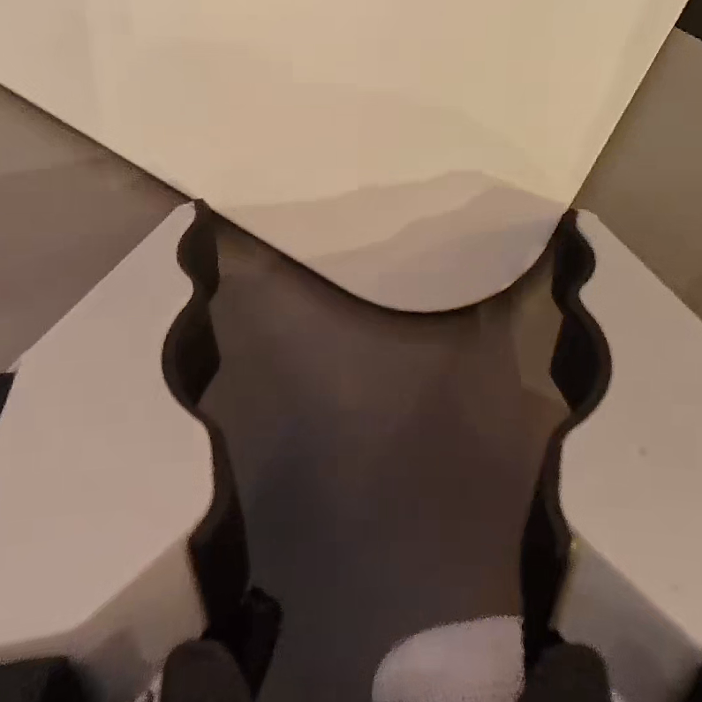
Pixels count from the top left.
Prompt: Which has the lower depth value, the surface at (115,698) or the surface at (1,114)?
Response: The surface at (115,698).

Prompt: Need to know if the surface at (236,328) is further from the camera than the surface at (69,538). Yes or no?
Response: Yes.

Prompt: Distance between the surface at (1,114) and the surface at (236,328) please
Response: 0.072 meters.

